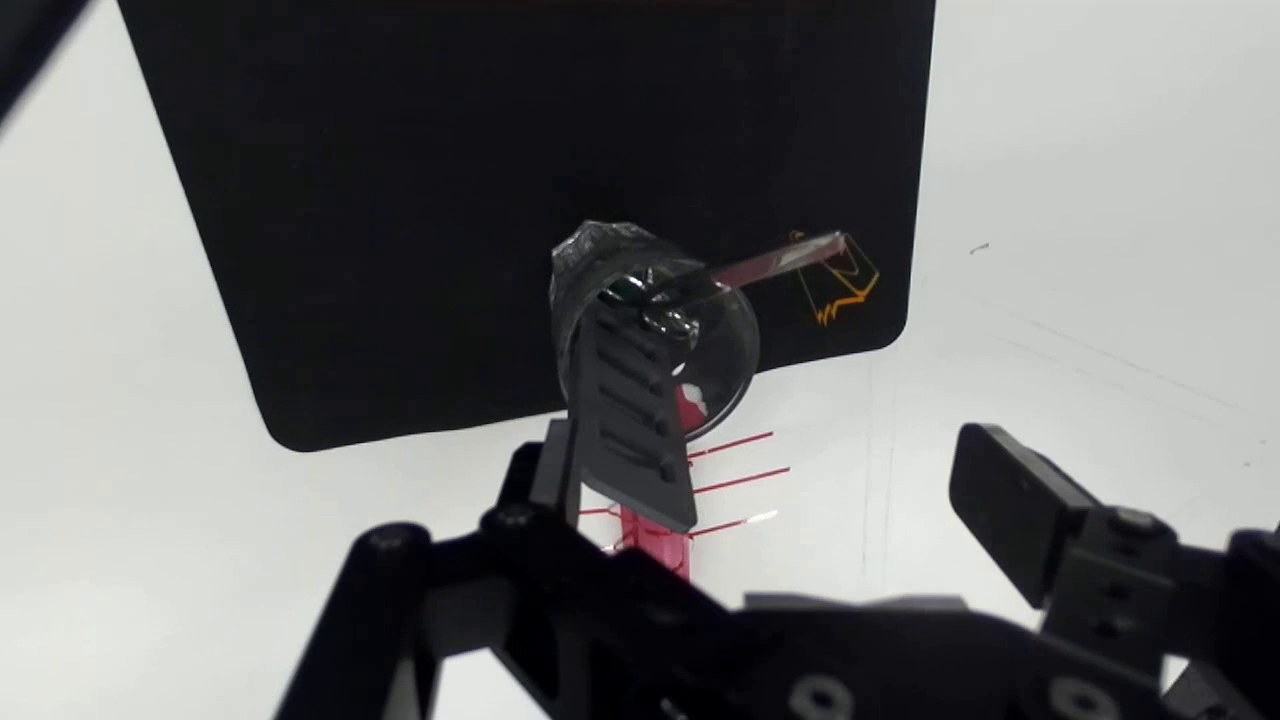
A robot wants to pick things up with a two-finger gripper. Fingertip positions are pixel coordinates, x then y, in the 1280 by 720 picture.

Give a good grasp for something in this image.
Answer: [[561, 422], [755, 290]]

